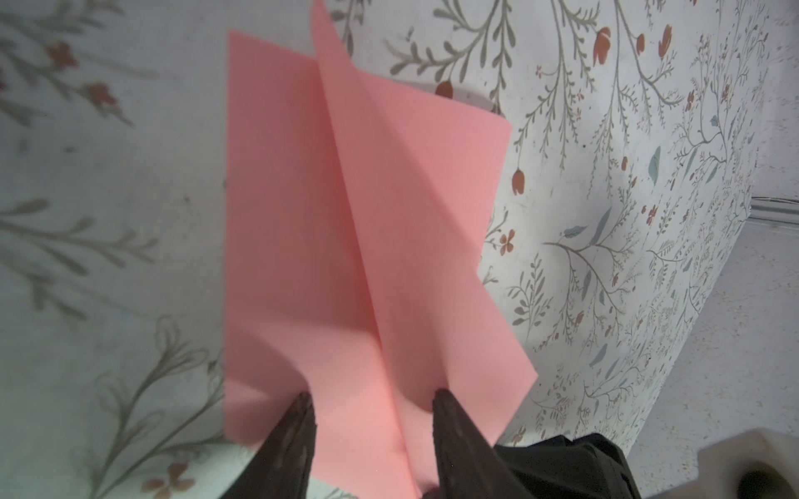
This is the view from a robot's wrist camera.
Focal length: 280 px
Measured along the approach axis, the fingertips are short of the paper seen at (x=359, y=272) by 15 mm.
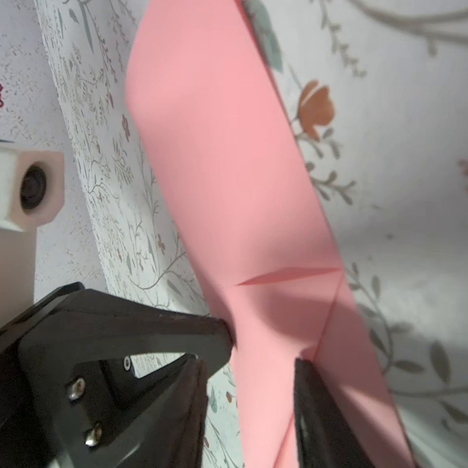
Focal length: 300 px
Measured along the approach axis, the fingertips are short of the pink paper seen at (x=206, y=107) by 48 mm.
